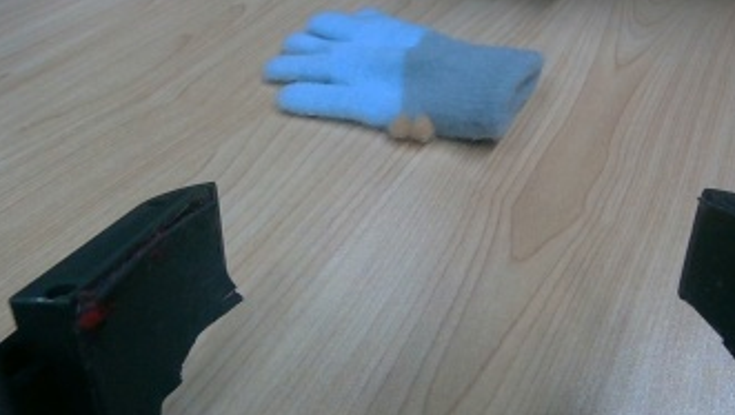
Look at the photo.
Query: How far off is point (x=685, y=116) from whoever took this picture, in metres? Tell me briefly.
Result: Approximately 0.191 m.
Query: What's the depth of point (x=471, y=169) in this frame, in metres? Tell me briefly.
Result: Somewhere near 0.184 m.
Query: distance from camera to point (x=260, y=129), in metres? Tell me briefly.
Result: 0.216 m from the camera.
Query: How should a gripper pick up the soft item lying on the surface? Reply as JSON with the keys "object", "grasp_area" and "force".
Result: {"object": "glove", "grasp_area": "across the middle, pinching the fabric near the palm or cuff", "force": "gentle but firm, since the fabric is soft and squashes easily"}
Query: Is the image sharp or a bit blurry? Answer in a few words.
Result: A bit blurry
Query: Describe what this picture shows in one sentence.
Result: A light blue and grey knitted glove lies on a wood-grain surface, with the dark jaws of a gripper visible at the left and right edges.
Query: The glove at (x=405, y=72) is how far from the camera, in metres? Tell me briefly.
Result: It's 0.211 m away.
